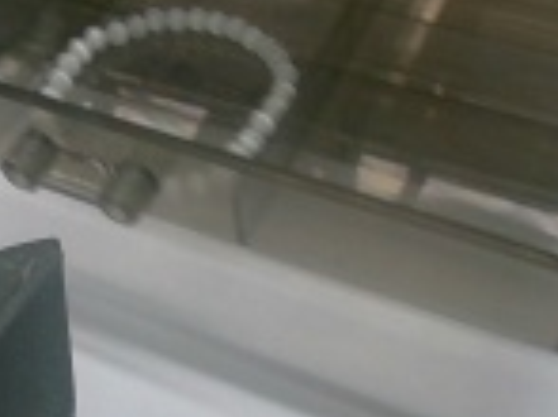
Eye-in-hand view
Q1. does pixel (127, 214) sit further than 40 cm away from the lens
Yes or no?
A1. no

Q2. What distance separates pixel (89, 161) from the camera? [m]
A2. 0.181

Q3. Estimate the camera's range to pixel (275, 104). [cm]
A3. 21.1

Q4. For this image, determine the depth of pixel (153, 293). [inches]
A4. 8.6

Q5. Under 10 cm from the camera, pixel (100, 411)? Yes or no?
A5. no

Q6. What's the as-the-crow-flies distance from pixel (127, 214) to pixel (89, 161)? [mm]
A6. 16

